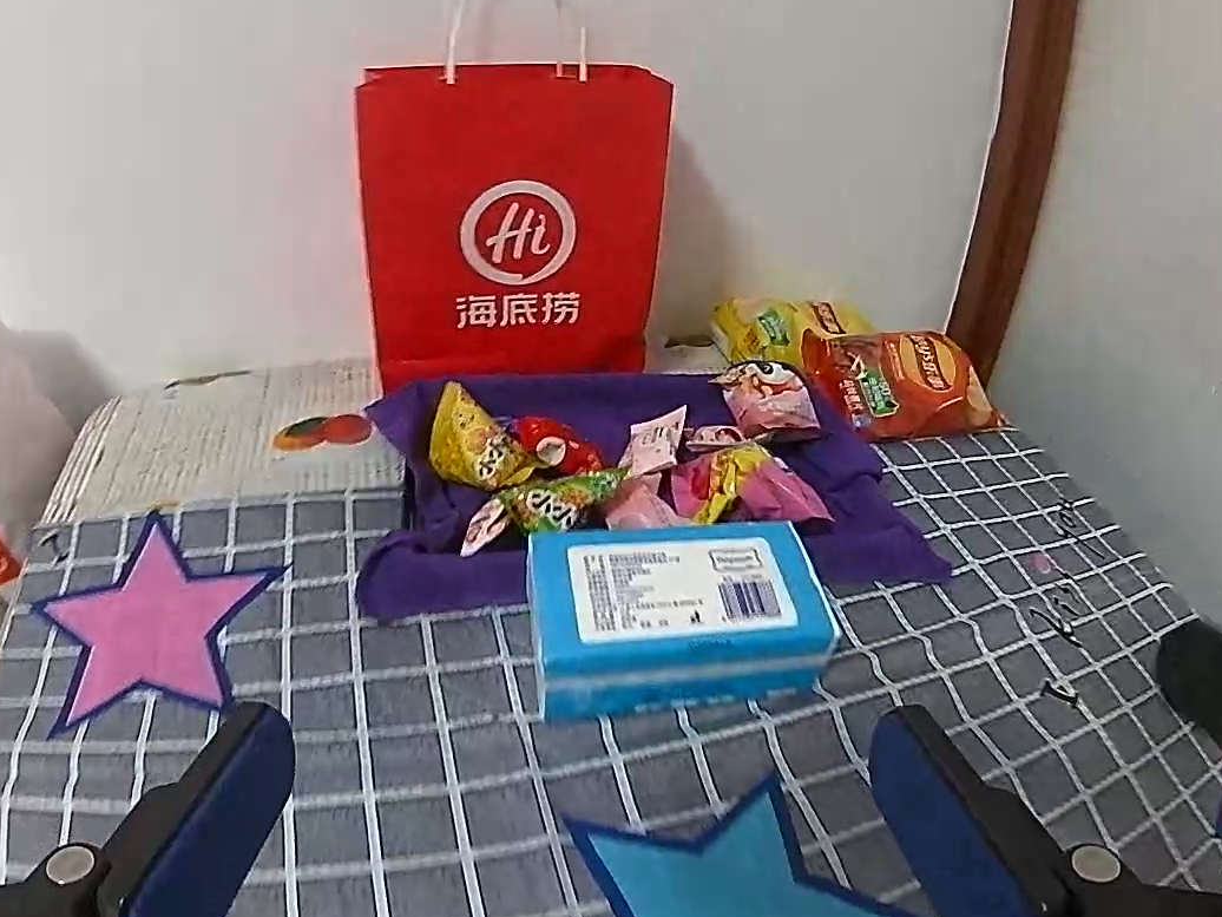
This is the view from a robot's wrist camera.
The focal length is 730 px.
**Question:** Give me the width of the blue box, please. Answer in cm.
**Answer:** About 9.4cm.

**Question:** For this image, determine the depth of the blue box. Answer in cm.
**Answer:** About 36.0cm.

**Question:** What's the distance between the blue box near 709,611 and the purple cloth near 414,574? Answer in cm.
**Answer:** About 16.8cm.

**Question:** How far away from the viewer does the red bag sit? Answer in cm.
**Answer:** About 47.8cm.

